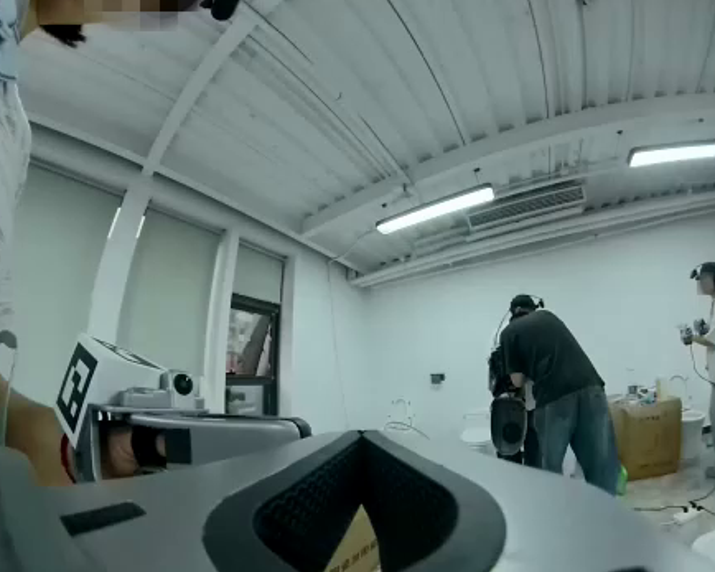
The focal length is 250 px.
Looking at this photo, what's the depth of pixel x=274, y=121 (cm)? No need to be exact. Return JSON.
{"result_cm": 171}
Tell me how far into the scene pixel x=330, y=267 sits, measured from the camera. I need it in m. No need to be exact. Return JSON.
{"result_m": 3.56}
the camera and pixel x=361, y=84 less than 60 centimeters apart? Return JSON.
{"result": false}
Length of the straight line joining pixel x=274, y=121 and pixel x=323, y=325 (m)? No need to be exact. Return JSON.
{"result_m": 2.34}
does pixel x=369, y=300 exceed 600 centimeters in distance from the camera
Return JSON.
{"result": false}
